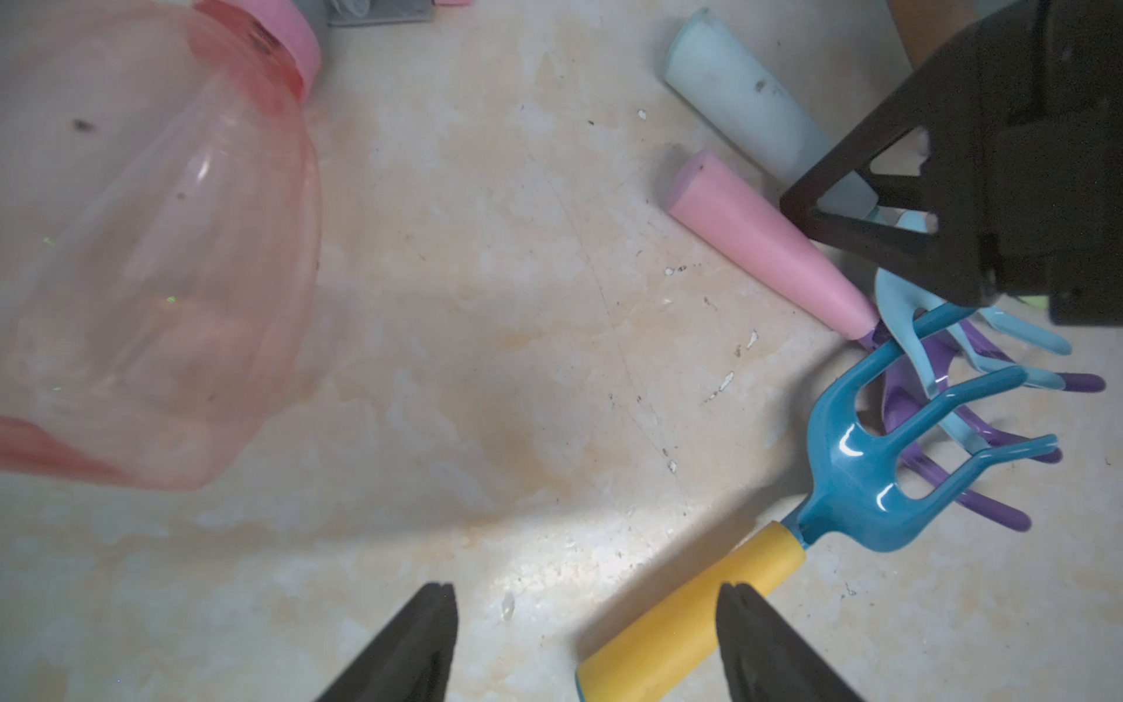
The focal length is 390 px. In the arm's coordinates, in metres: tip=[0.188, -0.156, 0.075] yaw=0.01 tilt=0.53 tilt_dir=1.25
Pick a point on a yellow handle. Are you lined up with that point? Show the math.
Yellow handle: at (645, 661)
Going straight down, the gripper lands at: (545, 510)
Gap right in the image ≈ 0.037 m
Gap up in the image ≈ -0.052 m
Image right, in the arm's axes = (cos(yaw), sin(yaw)) = (cos(0.01), sin(0.01)) = (1.000, 0.010)
Image up, in the arm's axes = (-sin(yaw), cos(yaw)) = (-0.010, 1.000)
Move = gap right × image right + gap up × image up = 0.037 × (1.000, 0.010) + (-0.052) × (-0.010, 1.000) = (0.038, -0.052) m
Goal = tip + move = (0.188, -0.156) + (0.038, -0.052) = (0.226, -0.208) m
Length of the move = √(0.038² + (-0.052)²) = 0.064 m
Lined up (within 0.02 m)? 0.064 ≥ 0.02, so no
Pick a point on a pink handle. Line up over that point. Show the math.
Pink handle: at (711, 200)
Going straight down, the gripper lands at: (545, 510)
Gap right in the image ≈ 0.062 m
Gap up in the image ≈ 0.113 m
Image right, in the arm's axes = (cos(yaw), sin(yaw)) = (cos(0.01), sin(0.01)) = (1.000, 0.010)
Image up, in the arm's axes = (-sin(yaw), cos(yaw)) = (-0.010, 1.000)
Move = gap right × image right + gap up × image up = 0.062 × (1.000, 0.010) + 0.113 × (-0.010, 1.000) = (0.061, 0.114) m
Goal = tip + move = (0.188, -0.156) + (0.061, 0.114) = (0.249, -0.042) m
Length of the move = √(0.061² + 0.114²) = 0.129 m
Lined up before the move (within 0.02 m)? 0.129 ≥ 0.02, so no
